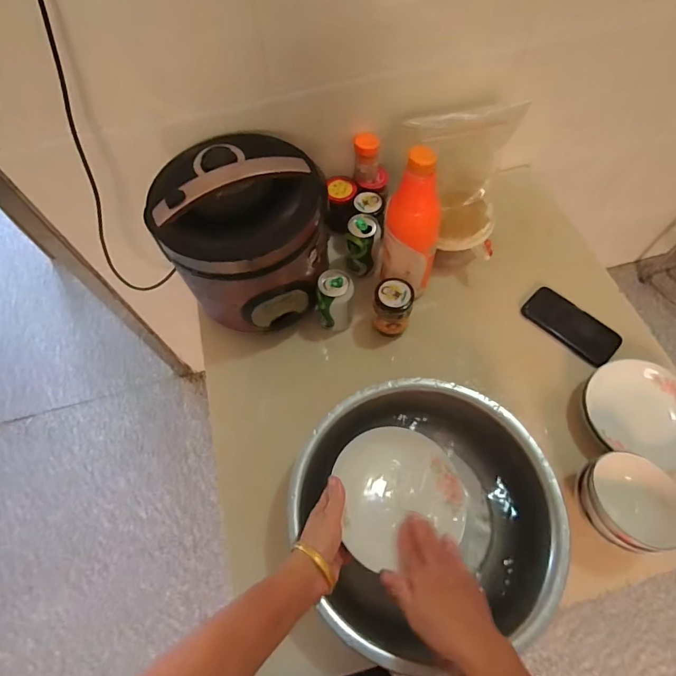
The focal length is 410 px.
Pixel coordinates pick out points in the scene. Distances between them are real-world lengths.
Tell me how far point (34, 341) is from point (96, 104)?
3.587ft

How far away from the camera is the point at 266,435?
2.159ft

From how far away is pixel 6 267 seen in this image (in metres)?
1.441

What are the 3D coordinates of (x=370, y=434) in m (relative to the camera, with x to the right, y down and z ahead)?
(0.042, 0.126, 0.531)

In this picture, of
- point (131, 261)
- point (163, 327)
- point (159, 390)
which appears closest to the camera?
point (131, 261)

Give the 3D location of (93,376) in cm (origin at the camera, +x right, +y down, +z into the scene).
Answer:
(-80.2, 12.5, 133.0)

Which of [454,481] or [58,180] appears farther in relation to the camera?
[58,180]

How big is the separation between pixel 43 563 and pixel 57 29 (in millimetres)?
1200

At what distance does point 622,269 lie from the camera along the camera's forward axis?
1428 millimetres

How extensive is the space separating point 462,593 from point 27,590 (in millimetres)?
1160

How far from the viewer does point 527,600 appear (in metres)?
0.482

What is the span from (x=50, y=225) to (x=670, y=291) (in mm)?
1744

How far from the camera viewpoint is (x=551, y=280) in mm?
756

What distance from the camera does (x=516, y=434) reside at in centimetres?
54.8

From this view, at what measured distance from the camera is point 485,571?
0.552 m

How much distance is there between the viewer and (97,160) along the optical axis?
0.636 meters

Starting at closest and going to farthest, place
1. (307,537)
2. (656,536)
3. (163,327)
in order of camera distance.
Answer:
(307,537)
(656,536)
(163,327)

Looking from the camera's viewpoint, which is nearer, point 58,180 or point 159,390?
point 58,180

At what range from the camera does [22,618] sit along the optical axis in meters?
1.004

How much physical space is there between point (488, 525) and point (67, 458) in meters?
1.189

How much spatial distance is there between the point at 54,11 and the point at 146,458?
1058mm

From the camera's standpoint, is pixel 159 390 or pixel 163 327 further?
pixel 159 390

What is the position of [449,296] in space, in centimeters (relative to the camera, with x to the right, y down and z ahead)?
(21.4, -8.0, 78.3)
